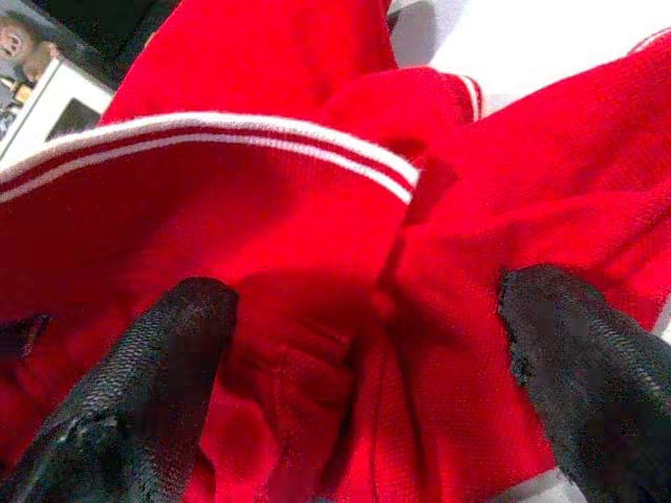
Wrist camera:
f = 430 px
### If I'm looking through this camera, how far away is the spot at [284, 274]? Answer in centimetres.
approximately 10.5 centimetres

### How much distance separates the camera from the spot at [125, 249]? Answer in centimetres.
approximately 10.5 centimetres

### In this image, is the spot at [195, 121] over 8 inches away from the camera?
no

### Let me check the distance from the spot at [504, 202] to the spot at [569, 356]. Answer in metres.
approximately 0.039 metres

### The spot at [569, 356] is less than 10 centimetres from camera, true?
yes

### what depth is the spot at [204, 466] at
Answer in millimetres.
approximately 98 millimetres

